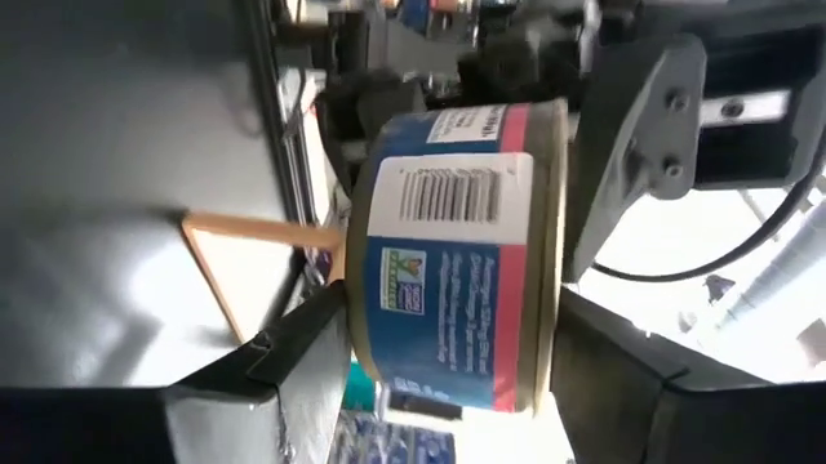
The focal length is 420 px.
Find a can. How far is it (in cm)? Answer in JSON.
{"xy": [457, 219], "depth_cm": 8.9}
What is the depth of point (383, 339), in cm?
9.7
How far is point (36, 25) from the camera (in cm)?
22.8
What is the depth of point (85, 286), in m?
0.287
